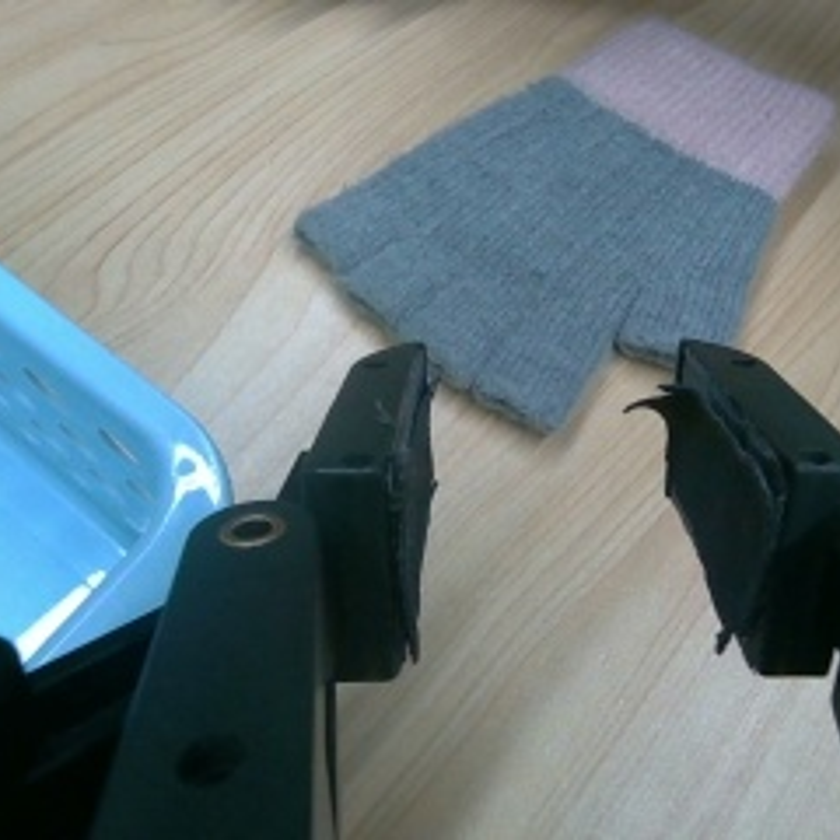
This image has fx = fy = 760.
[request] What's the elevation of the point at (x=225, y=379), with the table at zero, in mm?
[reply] Its height is 0 mm.
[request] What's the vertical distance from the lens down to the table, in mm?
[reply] It's 168 mm up.
